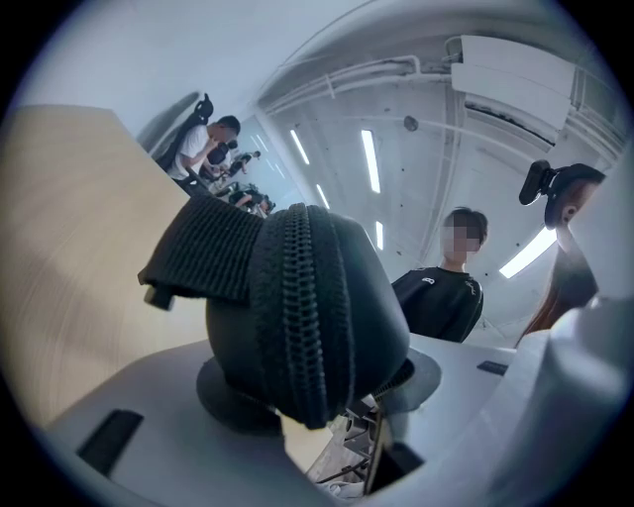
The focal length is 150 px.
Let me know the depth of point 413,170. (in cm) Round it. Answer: approx. 235 centimetres
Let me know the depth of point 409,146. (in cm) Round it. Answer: approx. 206 centimetres
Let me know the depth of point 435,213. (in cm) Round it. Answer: approx. 247 centimetres
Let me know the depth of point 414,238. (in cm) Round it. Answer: approx. 348 centimetres
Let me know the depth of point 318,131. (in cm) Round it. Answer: approx. 391 centimetres
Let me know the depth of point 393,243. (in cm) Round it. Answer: approx. 450 centimetres
